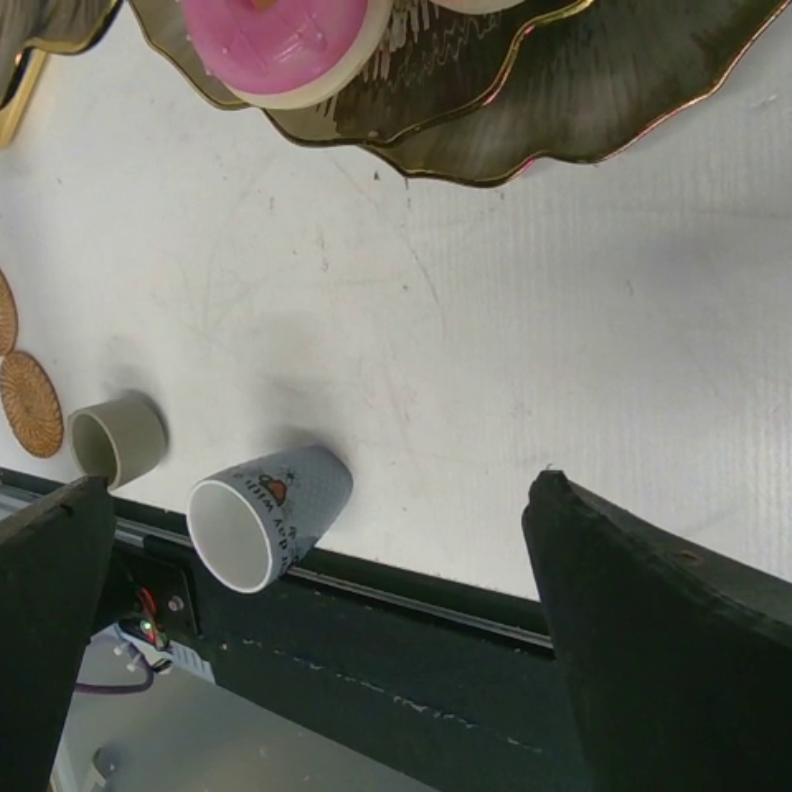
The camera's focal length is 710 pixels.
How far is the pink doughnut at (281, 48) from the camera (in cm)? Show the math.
True size ≈ 5.3 cm
Edges: (198, 54), (372, 54)
Size in the image = 372 − 198 = 174 px
Distance from the camera = focal length × true size ÷ size in the image = 710 × 5.3 ÷ 174 = 21.6 cm
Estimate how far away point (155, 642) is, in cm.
65.2
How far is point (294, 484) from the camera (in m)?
0.40
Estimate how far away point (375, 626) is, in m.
0.47
